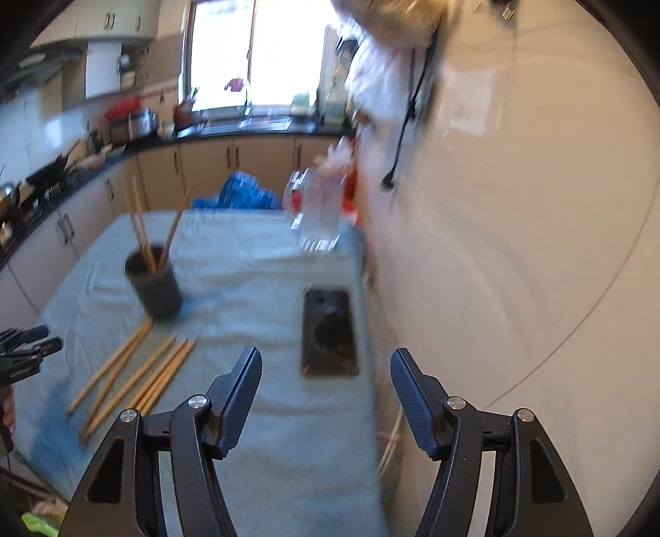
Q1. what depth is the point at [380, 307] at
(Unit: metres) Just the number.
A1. 0.750

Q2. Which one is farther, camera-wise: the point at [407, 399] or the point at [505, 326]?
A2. point at [505, 326]

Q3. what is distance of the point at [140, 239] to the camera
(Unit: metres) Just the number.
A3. 0.320

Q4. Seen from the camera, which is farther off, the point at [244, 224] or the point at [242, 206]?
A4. point at [242, 206]

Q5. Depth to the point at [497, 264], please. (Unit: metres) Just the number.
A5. 0.260

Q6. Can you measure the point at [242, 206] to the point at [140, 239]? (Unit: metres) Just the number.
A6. 0.500

